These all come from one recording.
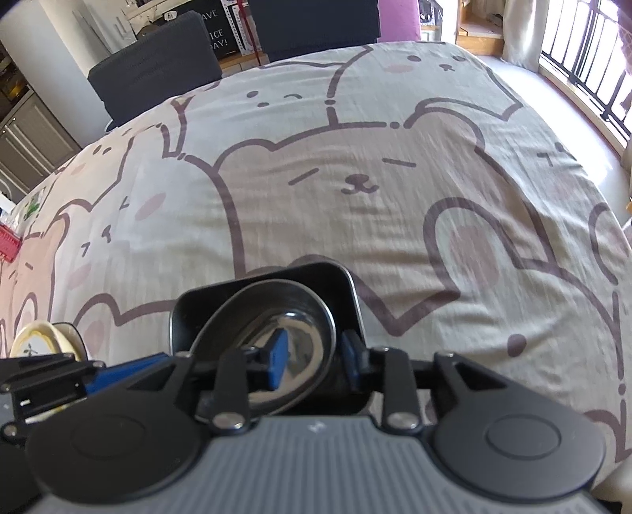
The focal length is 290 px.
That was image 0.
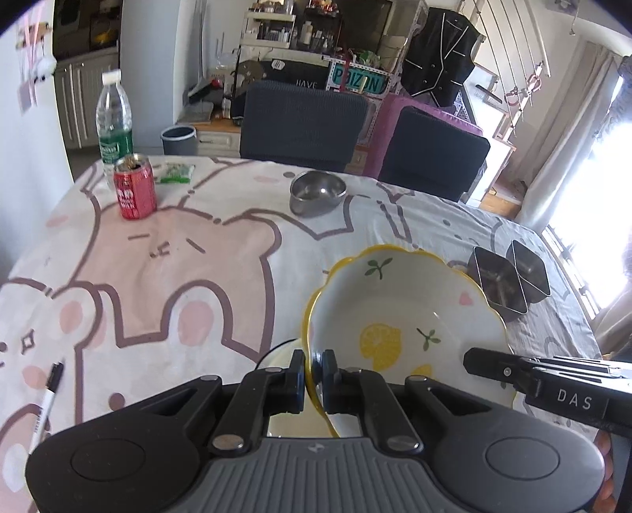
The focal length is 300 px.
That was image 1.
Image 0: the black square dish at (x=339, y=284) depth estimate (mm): 181
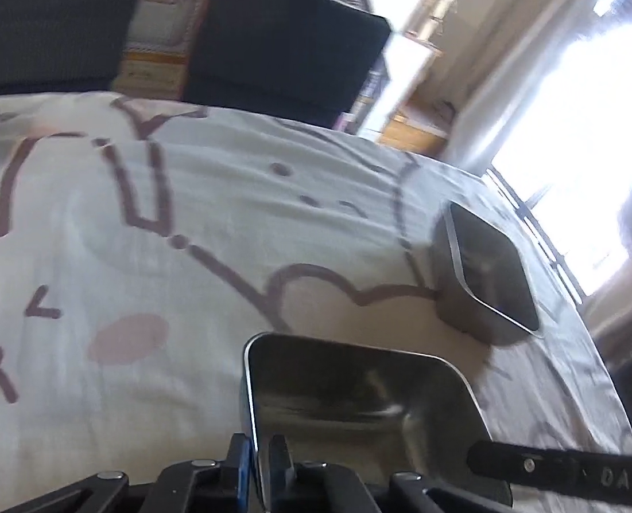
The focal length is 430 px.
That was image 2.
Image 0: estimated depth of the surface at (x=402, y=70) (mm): 372
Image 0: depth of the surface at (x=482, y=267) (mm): 229
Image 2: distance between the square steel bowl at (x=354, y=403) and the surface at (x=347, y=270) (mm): 140
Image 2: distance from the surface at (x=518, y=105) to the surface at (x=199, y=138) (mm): 2681
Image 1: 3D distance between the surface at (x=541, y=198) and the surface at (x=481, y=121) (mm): 1076
